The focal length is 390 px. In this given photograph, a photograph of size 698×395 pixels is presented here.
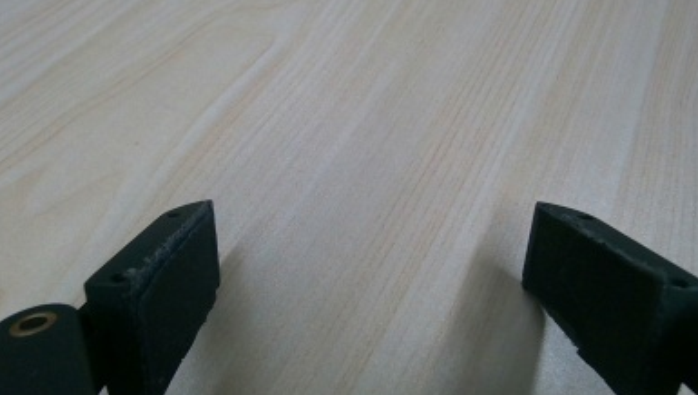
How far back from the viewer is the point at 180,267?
72mm

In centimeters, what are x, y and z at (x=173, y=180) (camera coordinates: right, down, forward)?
(-5.3, -0.5, 11.7)

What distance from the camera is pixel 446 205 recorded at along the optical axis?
116mm

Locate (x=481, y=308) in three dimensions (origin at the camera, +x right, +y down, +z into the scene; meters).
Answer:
(0.034, 0.029, 0.103)

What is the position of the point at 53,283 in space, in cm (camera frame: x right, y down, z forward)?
(-7.8, 2.3, 10.1)

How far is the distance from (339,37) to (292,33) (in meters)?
0.018

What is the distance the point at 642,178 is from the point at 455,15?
89mm

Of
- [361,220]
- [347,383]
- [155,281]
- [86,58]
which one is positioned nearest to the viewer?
[155,281]

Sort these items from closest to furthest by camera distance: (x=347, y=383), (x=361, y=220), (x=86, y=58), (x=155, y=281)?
(x=155, y=281)
(x=347, y=383)
(x=361, y=220)
(x=86, y=58)

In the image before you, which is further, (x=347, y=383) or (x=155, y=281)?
(x=347, y=383)

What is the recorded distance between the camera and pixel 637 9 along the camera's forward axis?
0.162m

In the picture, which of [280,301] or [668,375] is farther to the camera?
[280,301]

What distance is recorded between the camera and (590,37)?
154mm

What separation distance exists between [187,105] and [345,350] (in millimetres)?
93

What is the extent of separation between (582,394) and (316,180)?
8.7cm

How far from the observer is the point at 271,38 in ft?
0.482

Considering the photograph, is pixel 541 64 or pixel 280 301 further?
pixel 541 64

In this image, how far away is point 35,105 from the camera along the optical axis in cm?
12.8

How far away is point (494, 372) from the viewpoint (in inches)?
3.76

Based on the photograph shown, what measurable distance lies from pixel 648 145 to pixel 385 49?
9.3cm

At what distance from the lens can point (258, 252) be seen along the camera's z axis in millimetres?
107

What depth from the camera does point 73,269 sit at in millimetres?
103
